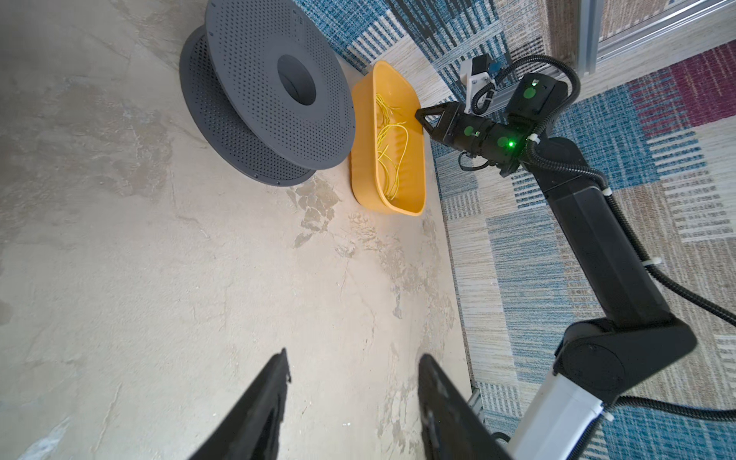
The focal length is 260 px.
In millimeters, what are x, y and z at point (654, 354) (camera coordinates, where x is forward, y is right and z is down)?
(287, 335, 137)

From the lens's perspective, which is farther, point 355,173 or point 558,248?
point 558,248

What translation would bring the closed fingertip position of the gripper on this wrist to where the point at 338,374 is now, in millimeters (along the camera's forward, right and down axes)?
(249, -19, 139)

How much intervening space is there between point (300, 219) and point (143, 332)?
0.19 meters

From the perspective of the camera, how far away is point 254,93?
0.806 feet

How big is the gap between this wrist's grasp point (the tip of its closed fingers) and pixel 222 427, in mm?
44

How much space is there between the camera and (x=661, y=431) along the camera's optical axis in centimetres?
50.2

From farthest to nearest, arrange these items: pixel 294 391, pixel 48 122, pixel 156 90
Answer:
1. pixel 294 391
2. pixel 156 90
3. pixel 48 122

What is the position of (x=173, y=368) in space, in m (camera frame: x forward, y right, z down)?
(0.213, -0.149, 0.114)

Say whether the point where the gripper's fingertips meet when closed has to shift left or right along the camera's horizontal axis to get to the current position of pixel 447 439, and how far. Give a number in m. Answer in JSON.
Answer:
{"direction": "right", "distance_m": 0.025}

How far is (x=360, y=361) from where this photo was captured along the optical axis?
0.38 metres

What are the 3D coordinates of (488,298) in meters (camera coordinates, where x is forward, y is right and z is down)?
(0.718, 0.376, 0.198)

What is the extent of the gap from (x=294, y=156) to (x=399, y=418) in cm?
41.8

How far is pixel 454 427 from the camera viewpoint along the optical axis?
0.06 meters

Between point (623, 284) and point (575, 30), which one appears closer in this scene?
point (623, 284)

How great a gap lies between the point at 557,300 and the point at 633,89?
1.523 feet

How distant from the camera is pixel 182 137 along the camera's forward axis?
0.832 ft

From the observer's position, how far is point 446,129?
452mm

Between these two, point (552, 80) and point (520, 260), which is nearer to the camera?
point (552, 80)

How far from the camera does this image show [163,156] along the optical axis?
0.780 ft

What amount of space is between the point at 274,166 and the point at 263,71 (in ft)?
0.33

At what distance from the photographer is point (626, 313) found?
1.024 ft

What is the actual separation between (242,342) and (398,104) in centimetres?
49.8

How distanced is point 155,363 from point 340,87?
349mm

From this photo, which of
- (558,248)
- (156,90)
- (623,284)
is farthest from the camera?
(558,248)

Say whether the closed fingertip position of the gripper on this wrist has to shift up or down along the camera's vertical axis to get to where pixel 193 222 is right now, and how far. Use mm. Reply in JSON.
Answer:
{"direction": "up", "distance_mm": 51}

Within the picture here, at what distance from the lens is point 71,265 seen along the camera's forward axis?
181 mm
